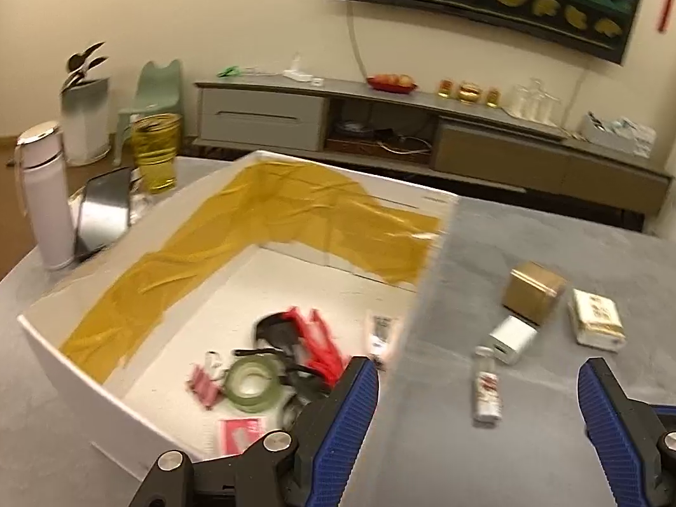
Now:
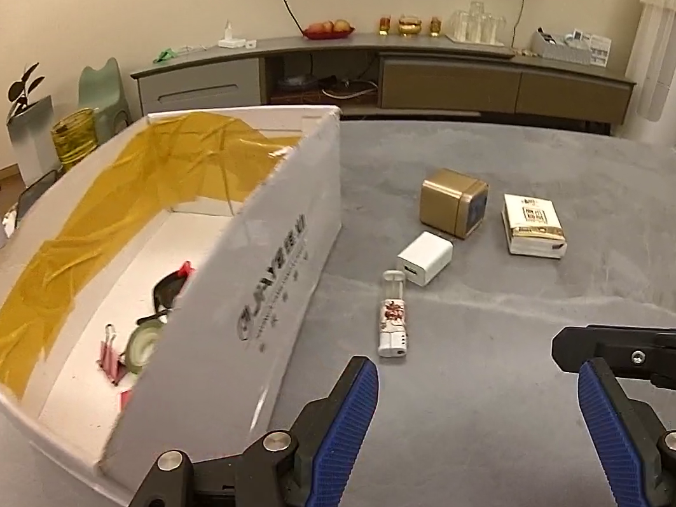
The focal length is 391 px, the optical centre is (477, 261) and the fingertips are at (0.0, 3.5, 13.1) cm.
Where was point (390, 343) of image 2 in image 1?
[488, 411]
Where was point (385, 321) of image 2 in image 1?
[482, 391]
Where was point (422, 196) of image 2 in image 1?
[510, 284]
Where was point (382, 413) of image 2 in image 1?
[478, 468]
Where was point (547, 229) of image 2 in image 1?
[611, 327]
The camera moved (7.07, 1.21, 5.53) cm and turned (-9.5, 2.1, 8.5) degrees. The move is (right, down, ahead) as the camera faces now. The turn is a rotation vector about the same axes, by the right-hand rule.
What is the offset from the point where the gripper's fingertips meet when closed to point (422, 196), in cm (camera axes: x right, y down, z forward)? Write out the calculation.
Same point in image 1: (510, 284)
Lens distortion: small
Corrected for the turn = (510, 284) rotated by (9.5, -2.1, -8.5) degrees = (494, 215)
Shift in x = 494 − 422 = 72 px
Pixels from centre = 494 − 477 = 17 px
Depth = (focal length × move right − pixels from centre × move ahead) ÷ shift = (391 × 7.07 − 17 × 5.53) ÷ 72 = (2764.37 − 94.01) ÷ 72 = 2670.36 ÷ 72 = 37.1 cm
Right of the camera = (x − centre x) × depth ÷ focal length = (422 − 477) × 37.1 ÷ 391 = -5.2 cm
Down from the camera = (y − centre y) × depth ÷ focal length = (196 − 261) × 37.1 ÷ 391 = -6.2 cm
From the fingertips = (right, down, depth) − fingertips = (-5.2, -6.2, 37.1) − (0.0, 3.5, 13.1) = (-5.2, -9.7, 24.0) cm
Would the fingertips close on that exact spot? no
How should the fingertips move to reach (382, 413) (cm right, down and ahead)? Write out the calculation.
Same point in image 1: (478, 468)
Lens distortion: too large to triangulate
Depth ≈ 22.8 cm
Right of the camera ≈ -6.0 cm
Down from the camera ≈ 9.6 cm
From the fingertips = (right, down, depth) − fingertips = (-6.0, 9.6, 22.8) − (0.0, 3.5, 13.1) = (-6.0, 6.1, 9.7) cm
Would the fingertips close on that exact spot? no
